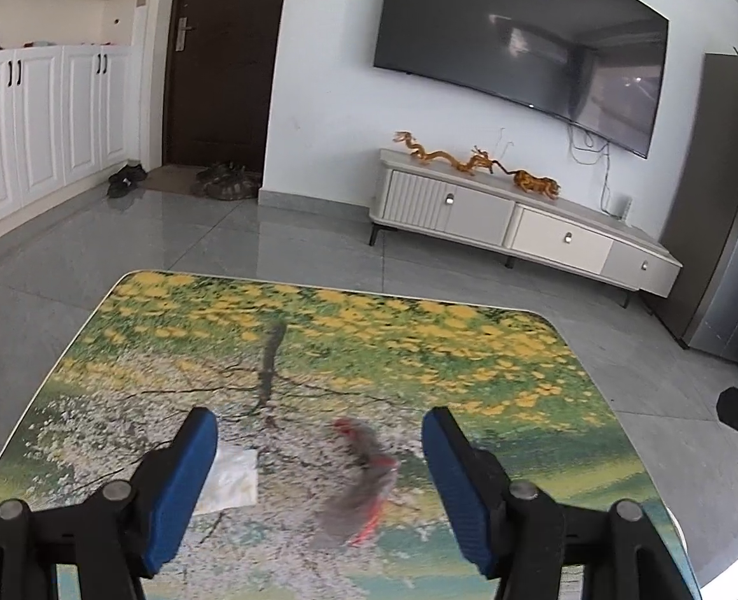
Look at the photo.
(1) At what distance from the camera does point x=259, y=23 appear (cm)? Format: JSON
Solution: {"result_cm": 199.4}
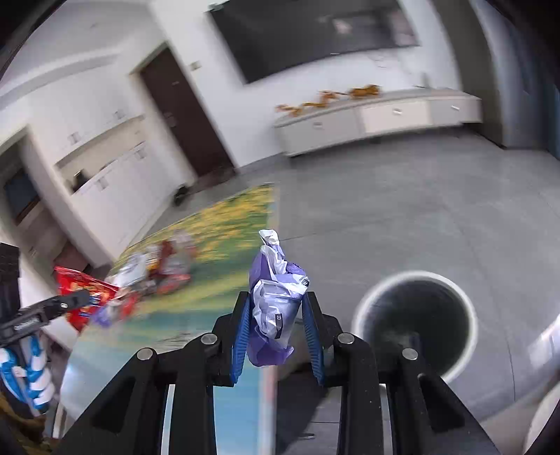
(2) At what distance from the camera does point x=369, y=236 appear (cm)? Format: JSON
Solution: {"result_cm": 86.0}
